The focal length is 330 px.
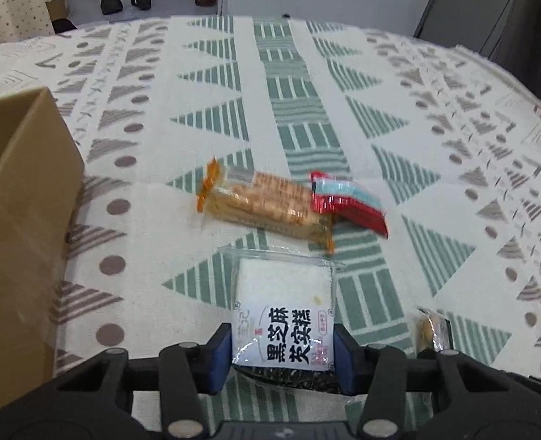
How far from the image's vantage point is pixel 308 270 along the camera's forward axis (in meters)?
0.156

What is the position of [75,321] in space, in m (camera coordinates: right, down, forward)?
(-0.123, 0.060, 0.175)

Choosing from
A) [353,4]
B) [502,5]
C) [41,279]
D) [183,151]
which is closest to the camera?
[41,279]

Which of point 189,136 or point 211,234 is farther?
point 189,136

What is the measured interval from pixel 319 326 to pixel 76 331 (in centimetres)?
14.7

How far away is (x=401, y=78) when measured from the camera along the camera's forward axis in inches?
16.07

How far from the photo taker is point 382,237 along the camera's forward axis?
247 mm

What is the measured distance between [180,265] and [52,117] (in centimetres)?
12.8

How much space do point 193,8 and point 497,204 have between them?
179.2cm

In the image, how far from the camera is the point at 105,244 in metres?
0.209

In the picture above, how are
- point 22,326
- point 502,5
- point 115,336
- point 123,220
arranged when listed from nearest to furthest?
point 22,326
point 115,336
point 123,220
point 502,5

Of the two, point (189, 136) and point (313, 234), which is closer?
point (313, 234)

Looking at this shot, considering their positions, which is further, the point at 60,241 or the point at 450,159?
the point at 450,159

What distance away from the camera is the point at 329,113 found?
0.334m

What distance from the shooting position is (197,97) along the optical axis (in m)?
0.323

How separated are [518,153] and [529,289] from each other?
0.226 metres

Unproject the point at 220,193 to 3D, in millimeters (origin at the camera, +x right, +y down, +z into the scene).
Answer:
(-33, -18, 220)

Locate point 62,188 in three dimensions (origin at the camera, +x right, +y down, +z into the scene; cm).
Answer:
(-13.2, -2.3, 18.2)

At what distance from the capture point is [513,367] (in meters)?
0.189

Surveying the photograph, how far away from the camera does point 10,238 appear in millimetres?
125

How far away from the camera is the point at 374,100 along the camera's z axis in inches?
14.21

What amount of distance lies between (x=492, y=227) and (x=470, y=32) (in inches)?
49.00

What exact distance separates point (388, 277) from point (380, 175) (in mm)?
104
